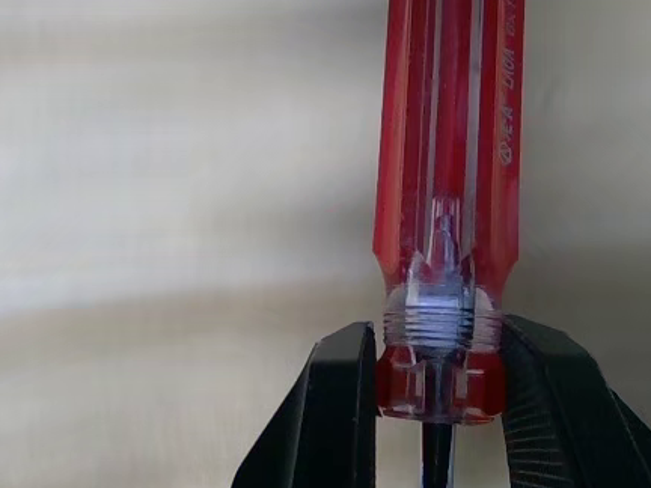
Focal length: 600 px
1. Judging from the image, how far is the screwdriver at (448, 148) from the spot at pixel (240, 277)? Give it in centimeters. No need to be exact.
approx 7 cm
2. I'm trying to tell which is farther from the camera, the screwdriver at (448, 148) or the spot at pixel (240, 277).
The spot at pixel (240, 277) sits farther back.
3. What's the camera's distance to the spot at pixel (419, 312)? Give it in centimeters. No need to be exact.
About 9 cm from the camera.
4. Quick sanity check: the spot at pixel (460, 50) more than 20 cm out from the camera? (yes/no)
No.
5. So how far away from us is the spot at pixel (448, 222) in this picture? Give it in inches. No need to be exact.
That's 4 in.
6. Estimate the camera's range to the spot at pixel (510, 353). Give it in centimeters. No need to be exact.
Roughly 9 cm from the viewpoint.
